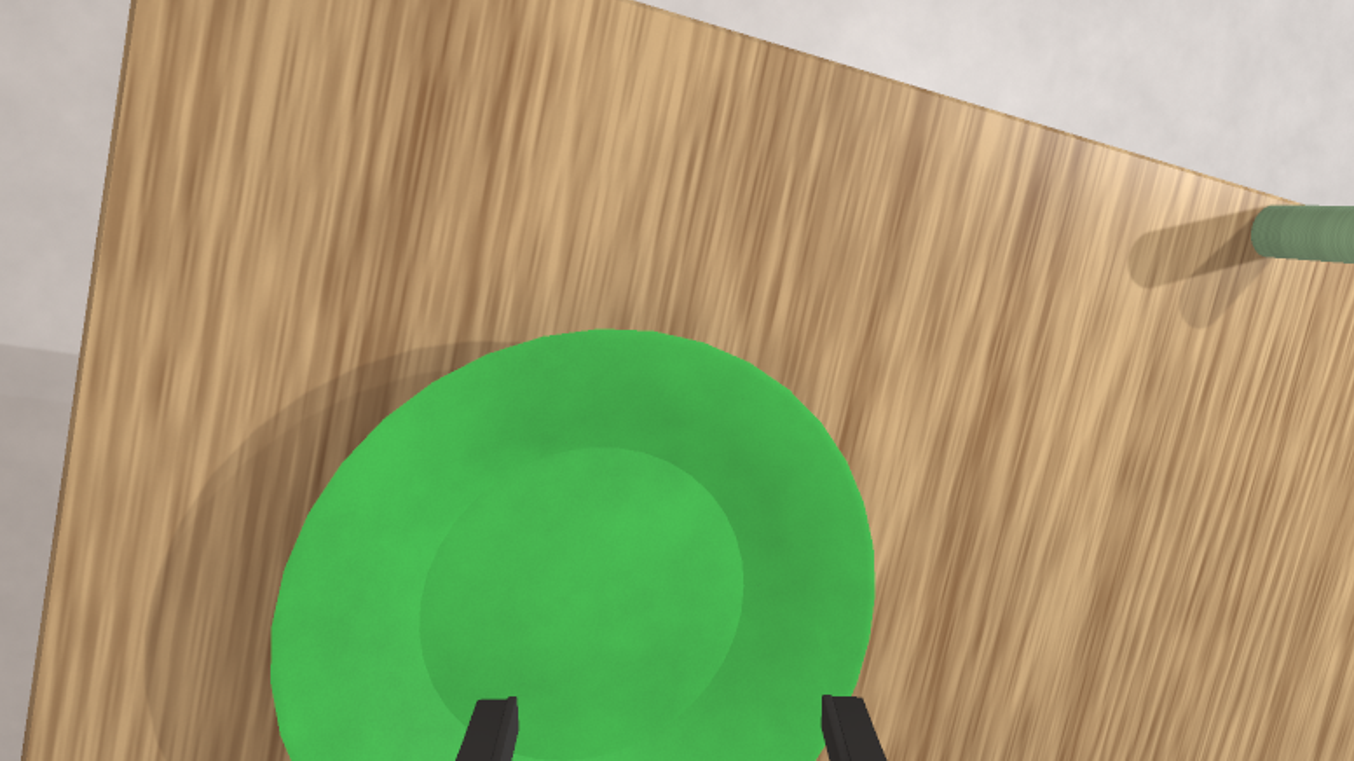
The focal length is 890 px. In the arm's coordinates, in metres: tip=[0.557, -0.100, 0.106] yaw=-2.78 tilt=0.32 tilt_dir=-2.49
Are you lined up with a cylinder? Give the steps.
Cylinder: at (1326, 233)
Where the gripper would land: (519, 440)
Error right in the picture ≈ 0.317 m
Error up in the picture ≈ 0.061 m
Picture right, in the arm's axes = (cos(yaw), sin(yaw)) = (cos(-2.78), sin(-2.78)) = (-0.935, -0.354)
Picture up, in the arm's axes = (-sin(yaw), cos(yaw)) = (0.354, -0.935)
Move = error right × picture right + error up × picture up = 0.317 × (-0.935, -0.354) + 0.061 × (0.354, -0.935) = (-0.275, -0.169) m
New position = tip + move = (0.557, -0.100) + (-0.275, -0.169) = (0.282, -0.269) m
Distance to move = √((-0.275)² + (-0.169)²) = 0.323 m
Lined up (within 0.02 m)? 0.323 ≥ 0.02, so no
